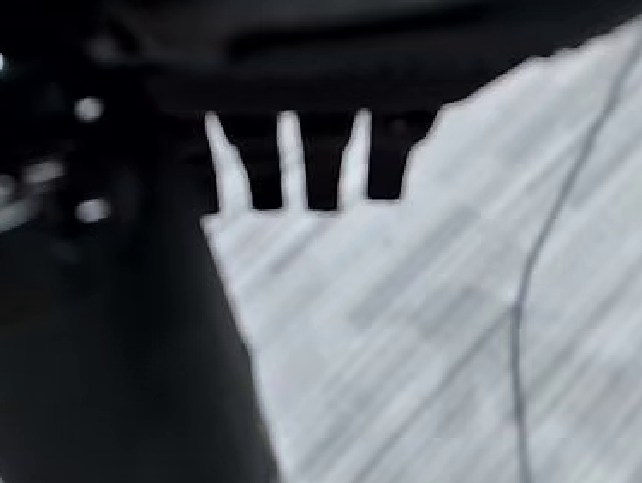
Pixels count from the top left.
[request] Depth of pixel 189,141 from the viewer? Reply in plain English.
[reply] Measured from the camera, pixel 189,141 is 0.104 m away.
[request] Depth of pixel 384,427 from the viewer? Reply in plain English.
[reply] Measured from the camera, pixel 384,427 is 0.666 m away.
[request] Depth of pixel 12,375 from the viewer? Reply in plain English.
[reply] Measured from the camera, pixel 12,375 is 0.064 m away.
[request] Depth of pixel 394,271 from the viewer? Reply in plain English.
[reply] Measured from the camera, pixel 394,271 is 0.732 m away.
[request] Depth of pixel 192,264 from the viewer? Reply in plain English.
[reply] Measured from the camera, pixel 192,264 is 0.076 m away.
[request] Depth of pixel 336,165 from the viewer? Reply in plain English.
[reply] Measured from the camera, pixel 336,165 is 0.147 m away.
